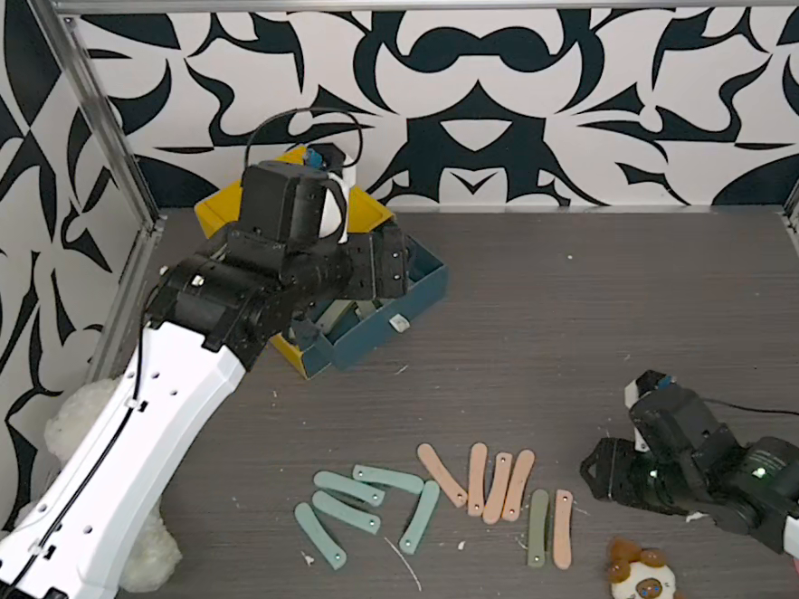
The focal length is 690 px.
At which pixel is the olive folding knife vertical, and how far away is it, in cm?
(537, 552), 85.3 cm
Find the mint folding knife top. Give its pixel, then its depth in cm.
(411, 485), 90.8 cm
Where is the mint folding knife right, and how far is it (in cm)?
(421, 518), 88.0 cm
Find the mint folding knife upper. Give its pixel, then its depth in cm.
(326, 480), 90.7 cm
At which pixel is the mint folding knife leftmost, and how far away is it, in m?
(336, 556), 0.847 m
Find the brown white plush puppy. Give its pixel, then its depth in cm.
(642, 584), 79.9 cm
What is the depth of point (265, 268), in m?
0.531
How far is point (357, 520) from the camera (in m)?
0.879
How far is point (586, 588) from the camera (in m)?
0.832
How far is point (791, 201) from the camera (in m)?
1.260
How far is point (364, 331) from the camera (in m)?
0.813
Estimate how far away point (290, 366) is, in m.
1.010
